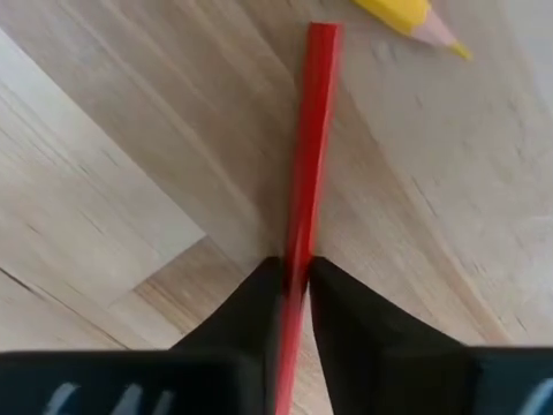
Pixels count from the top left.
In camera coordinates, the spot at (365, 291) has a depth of 8.2 cm.
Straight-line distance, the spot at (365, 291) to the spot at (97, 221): 7.3 cm.
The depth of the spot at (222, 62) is 8.4 cm.
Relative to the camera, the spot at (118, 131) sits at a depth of 9.0 cm.
